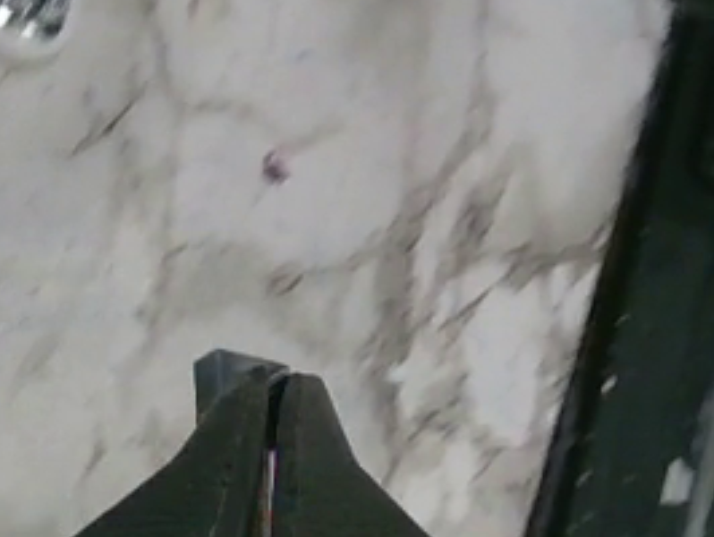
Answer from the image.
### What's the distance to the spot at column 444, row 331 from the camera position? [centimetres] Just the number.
35.2

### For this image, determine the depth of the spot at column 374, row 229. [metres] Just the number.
0.337

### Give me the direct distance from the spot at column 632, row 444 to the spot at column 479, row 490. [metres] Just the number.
0.079

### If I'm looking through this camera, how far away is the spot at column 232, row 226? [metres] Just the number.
0.307

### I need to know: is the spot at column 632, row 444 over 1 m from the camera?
no

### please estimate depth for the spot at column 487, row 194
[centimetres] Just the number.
36.7

